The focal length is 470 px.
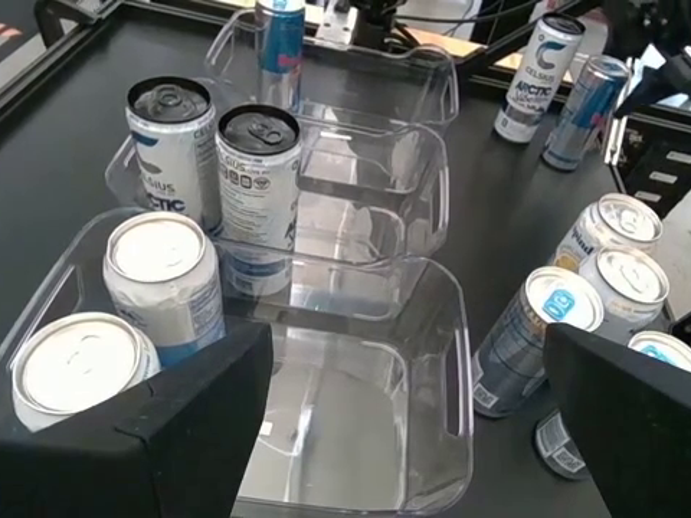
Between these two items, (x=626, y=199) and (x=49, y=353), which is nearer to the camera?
(x=49, y=353)

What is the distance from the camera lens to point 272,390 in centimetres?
36.5

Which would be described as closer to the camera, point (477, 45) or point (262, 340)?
point (262, 340)

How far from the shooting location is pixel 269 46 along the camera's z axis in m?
0.514

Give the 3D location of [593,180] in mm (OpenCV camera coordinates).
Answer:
(335, -106, 607)

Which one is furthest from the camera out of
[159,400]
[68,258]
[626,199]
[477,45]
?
[477,45]

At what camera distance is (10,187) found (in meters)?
0.473

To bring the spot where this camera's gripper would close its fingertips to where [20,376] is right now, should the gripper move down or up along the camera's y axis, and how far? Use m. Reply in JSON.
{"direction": "down", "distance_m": 0.033}

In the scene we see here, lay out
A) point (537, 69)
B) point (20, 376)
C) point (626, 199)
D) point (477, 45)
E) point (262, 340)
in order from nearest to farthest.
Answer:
point (262, 340) < point (20, 376) < point (626, 199) < point (537, 69) < point (477, 45)

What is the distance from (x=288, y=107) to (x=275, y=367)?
13.07 inches

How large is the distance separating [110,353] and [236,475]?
17.4cm

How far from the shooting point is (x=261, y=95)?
57.0 centimetres

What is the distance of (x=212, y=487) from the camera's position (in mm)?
77

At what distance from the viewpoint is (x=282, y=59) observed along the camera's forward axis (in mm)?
524

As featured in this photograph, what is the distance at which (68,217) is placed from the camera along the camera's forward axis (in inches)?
18.02

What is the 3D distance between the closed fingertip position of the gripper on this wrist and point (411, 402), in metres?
0.279

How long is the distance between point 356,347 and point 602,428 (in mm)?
322

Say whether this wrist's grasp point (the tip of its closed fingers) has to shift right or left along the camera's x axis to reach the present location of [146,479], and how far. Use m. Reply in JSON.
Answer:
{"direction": "left", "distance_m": 0.042}

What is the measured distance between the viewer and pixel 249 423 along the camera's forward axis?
0.092 m

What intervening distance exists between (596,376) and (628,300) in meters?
0.273

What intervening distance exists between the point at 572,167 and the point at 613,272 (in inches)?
13.17

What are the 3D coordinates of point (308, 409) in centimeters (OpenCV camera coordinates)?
(-2.8, 11.6, 35.9)

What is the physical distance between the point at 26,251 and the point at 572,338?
0.471m

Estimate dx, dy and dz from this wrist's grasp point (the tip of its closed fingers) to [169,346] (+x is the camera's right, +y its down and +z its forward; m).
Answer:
(-0.128, 0.035, 0.194)

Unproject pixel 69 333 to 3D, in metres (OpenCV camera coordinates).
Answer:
(-0.135, 0.036, 0.236)

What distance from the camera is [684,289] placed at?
1705 mm

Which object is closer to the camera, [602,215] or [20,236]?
[602,215]
